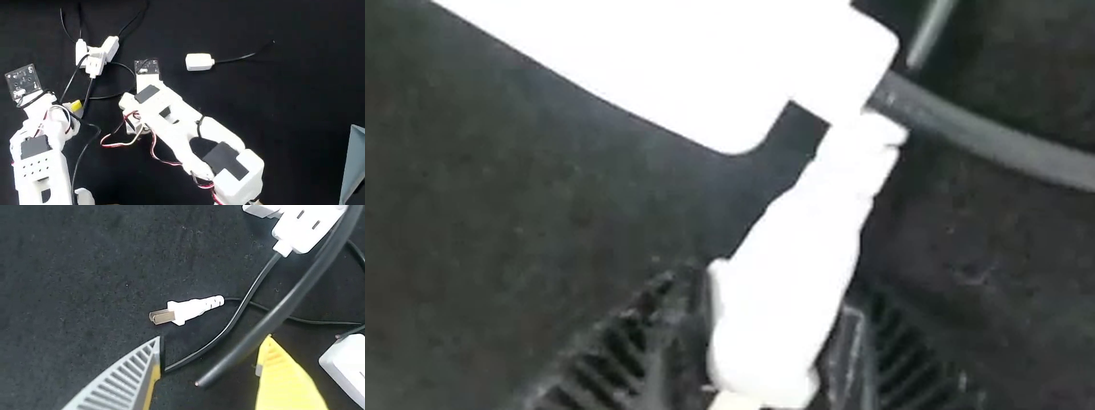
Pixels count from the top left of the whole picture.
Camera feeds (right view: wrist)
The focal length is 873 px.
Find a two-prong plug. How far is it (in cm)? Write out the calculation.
Pixel: (793, 272)
Edge pixels: (728, 260), (840, 299)
Span in pixels = sqrt((840 - 728)^2 + (299 - 260)^2) = 119 px
True span: about 1.6 cm
Depth = focal length * true span / span in pixels = 873 * 1.6 / 119 = 11.7 cm
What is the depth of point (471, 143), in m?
0.117
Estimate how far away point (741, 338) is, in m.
0.114
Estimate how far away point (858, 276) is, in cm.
11.9
